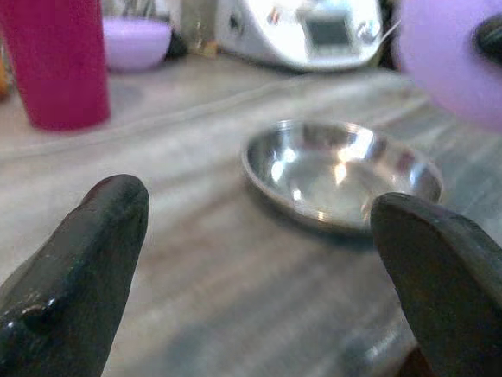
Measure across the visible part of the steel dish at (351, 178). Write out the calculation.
Actual span: about 15.0 cm
Endpoints: (245, 173), (442, 183)
Span in pixels = sqrt((442 - 245)^2 + (183 - 173)^2) = 197 px
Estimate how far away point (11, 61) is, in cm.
31.4
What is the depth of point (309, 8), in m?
0.589
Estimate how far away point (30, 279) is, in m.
0.058
